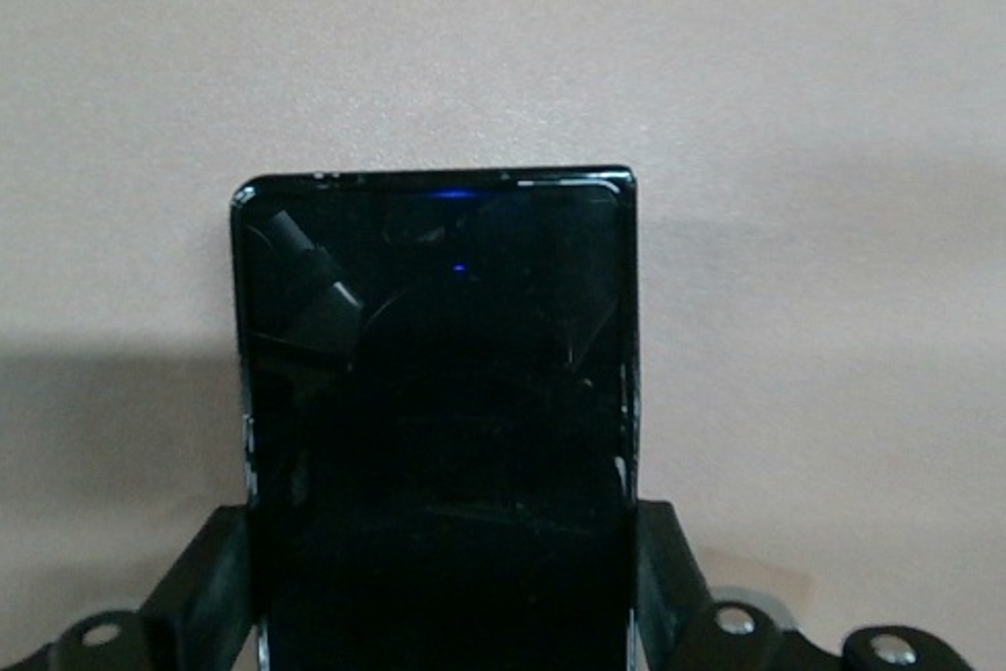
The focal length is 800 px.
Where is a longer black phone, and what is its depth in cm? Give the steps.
Pixel: (437, 320)
Opposite edges: (246, 446), (637, 440)
Size in pixels = √((637 − 246)² + (446 − 440)²) = 391 px
True size ≈ 7.0 cm
Depth = focal length × true size / size in pixels = 800 × 7.0 / 391 = 14.3 cm
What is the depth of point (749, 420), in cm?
18.8
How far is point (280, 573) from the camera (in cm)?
14.3
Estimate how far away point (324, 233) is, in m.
0.137
